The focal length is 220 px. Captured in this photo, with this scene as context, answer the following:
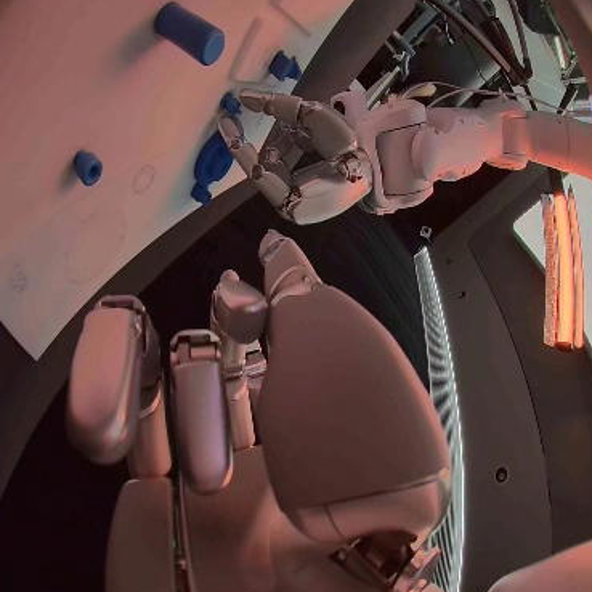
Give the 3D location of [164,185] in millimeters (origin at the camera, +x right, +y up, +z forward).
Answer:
(-130, 91, 183)

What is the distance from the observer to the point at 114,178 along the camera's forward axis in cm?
11.8

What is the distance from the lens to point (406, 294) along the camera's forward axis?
228.9cm

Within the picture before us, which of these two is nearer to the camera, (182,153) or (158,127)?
(158,127)

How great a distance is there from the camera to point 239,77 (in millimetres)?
165

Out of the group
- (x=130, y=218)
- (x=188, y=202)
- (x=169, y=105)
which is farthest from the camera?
(x=188, y=202)

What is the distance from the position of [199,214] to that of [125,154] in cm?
20.4

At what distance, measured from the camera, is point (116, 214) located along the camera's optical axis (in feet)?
0.461

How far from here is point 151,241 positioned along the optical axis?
0.732ft

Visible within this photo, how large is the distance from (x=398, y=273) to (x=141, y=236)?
8.244ft

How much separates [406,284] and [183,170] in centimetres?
260.5

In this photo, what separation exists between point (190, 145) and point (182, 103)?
49mm

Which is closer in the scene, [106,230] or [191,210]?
[106,230]

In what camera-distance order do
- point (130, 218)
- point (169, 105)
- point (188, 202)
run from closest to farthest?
point (169, 105) → point (130, 218) → point (188, 202)

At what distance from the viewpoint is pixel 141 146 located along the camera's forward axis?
0.125 meters

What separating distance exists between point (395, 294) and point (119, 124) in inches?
88.82

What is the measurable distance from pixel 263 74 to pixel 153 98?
0.133m

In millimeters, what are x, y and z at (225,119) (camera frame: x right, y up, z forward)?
(-71, 148, 190)

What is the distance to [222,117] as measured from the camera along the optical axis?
191 mm

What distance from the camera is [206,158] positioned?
0.205m

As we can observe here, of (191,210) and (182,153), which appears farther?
(191,210)

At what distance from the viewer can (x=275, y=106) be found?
17.5cm

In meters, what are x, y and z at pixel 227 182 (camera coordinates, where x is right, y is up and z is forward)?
(-0.111, 0.151, 0.326)
